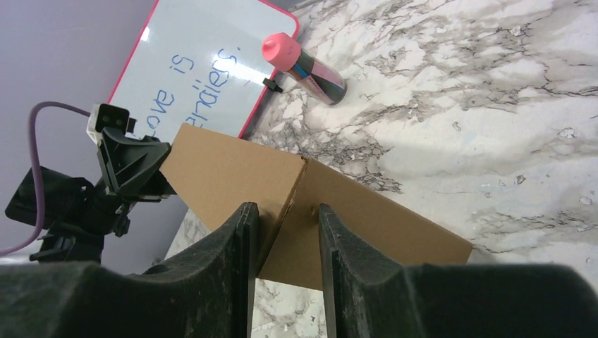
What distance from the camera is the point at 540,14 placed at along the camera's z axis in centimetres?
27.4

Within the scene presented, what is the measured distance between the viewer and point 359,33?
483 mm

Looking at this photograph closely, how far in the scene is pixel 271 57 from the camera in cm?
38.6

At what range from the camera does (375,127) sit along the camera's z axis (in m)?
0.377

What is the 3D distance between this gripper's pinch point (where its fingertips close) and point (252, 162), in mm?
44

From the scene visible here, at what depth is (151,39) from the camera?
0.633 metres

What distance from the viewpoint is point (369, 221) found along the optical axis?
0.167 m

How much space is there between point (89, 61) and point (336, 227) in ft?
2.426

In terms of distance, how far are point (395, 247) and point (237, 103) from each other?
50.6 cm

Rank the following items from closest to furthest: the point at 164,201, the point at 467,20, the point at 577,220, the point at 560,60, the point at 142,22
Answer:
the point at 577,220 → the point at 560,60 → the point at 467,20 → the point at 142,22 → the point at 164,201

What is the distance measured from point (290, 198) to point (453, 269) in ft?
0.358

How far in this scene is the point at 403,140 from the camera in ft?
1.105

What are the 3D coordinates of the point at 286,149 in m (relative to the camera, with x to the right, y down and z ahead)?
(-0.024, -0.035, 0.513)

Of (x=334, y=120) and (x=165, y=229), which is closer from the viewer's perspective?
(x=334, y=120)

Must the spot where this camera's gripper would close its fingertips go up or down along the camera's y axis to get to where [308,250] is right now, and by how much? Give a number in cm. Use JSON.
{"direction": "down", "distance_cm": 2.0}

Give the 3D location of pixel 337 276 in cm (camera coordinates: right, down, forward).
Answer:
(0.7, 2.2, 6.3)

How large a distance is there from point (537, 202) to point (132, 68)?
71.8 cm

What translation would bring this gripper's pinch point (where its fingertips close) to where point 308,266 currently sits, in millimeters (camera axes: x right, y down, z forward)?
(9, 28, 1)

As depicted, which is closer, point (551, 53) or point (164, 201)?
point (551, 53)

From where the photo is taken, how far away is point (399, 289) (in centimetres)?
3.2

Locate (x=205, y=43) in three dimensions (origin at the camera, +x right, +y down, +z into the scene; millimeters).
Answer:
(-194, -260, 620)

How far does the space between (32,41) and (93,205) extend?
16.53 inches

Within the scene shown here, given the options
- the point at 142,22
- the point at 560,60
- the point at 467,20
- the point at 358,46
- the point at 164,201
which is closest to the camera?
the point at 560,60

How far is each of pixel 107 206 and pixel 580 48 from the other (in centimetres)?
52.6

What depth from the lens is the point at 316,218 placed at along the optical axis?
147 millimetres

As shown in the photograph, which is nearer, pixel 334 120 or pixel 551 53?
pixel 551 53

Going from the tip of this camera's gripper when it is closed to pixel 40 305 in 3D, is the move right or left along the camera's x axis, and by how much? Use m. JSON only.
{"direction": "left", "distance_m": 0.021}
